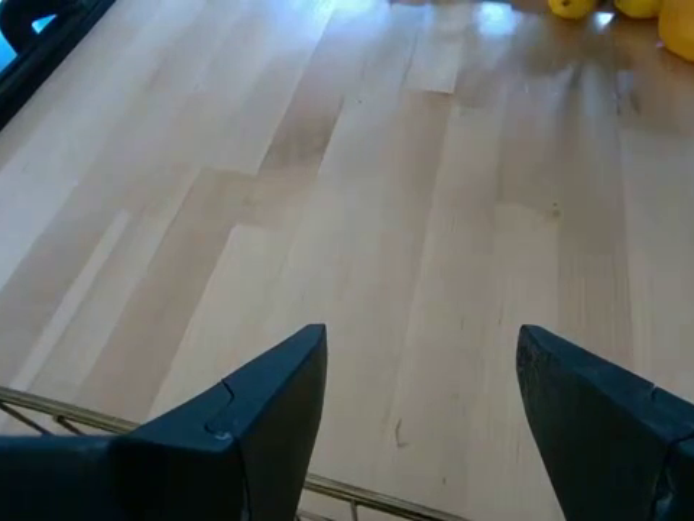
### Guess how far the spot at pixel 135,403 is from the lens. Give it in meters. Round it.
0.30 m

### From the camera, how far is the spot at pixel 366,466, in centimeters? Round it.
26 cm

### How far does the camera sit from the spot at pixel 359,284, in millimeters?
326 mm

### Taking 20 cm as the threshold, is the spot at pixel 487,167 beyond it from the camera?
yes

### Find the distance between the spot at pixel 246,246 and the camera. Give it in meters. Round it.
0.35 m

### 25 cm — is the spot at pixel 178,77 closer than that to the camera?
no

